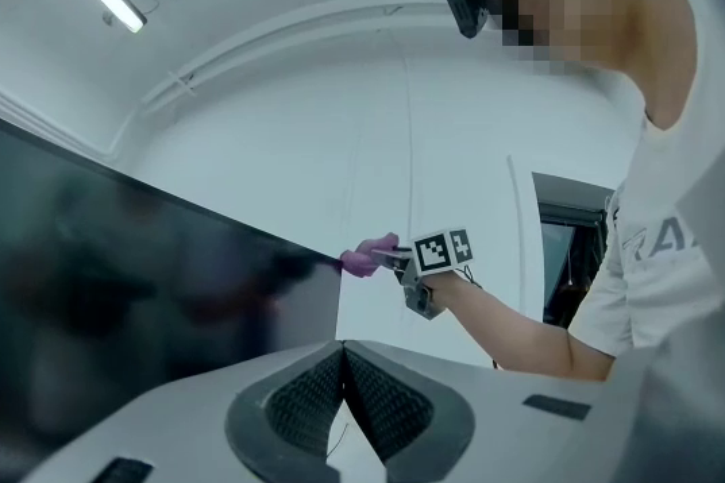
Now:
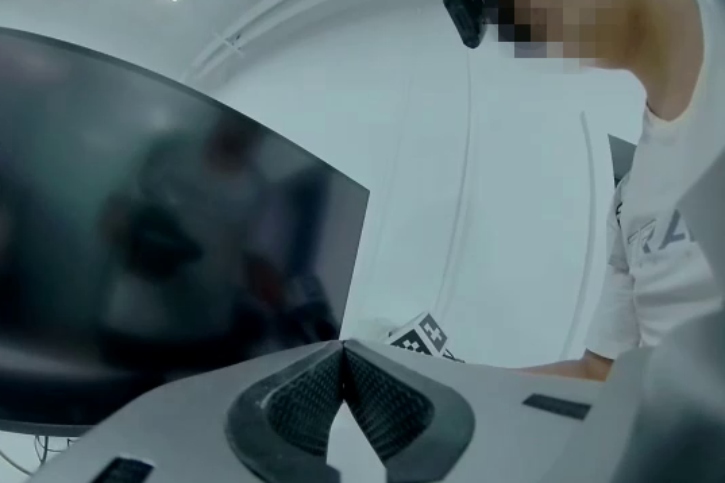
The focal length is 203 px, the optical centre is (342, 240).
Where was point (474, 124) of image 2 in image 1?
[416, 176]
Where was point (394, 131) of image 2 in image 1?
[347, 184]
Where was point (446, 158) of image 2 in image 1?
[394, 208]
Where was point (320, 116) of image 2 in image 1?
[275, 167]
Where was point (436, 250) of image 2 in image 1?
[394, 290]
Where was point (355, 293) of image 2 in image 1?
hidden
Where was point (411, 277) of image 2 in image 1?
[375, 317]
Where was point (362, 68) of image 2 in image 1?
[314, 120]
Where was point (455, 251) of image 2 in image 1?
hidden
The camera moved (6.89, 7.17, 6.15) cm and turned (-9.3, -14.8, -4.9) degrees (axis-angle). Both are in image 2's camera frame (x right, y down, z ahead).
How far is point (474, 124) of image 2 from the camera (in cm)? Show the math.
Match in image 1: (416, 176)
Lens distortion: too large to triangulate
Depth by eye: about 70.3 cm
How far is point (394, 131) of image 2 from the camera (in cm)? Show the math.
Match in image 1: (347, 184)
Lens distortion: too large to triangulate
Depth by eye: about 89.1 cm
